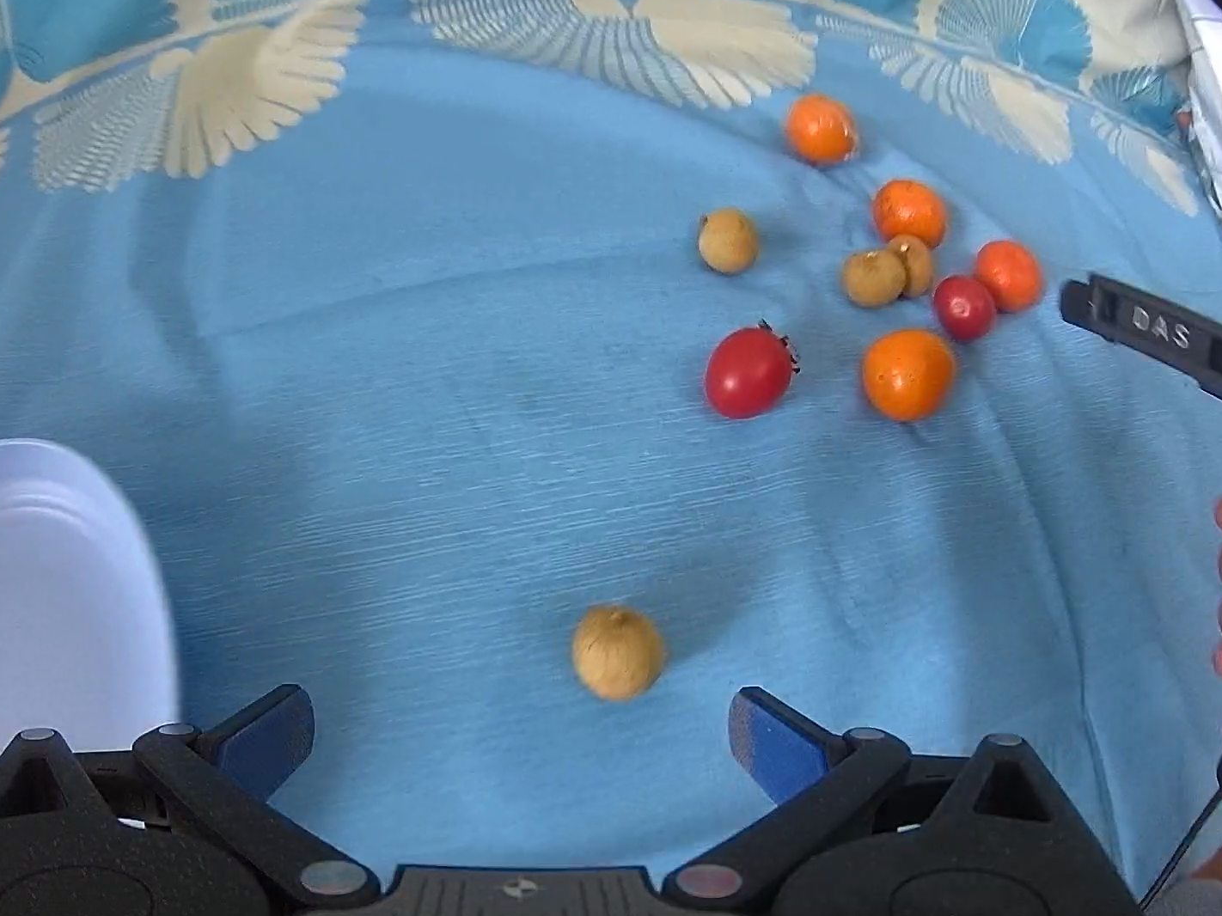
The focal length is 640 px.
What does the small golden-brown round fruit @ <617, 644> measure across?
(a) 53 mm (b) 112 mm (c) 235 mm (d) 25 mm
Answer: (d)
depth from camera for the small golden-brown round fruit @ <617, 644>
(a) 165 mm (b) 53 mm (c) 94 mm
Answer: (a)
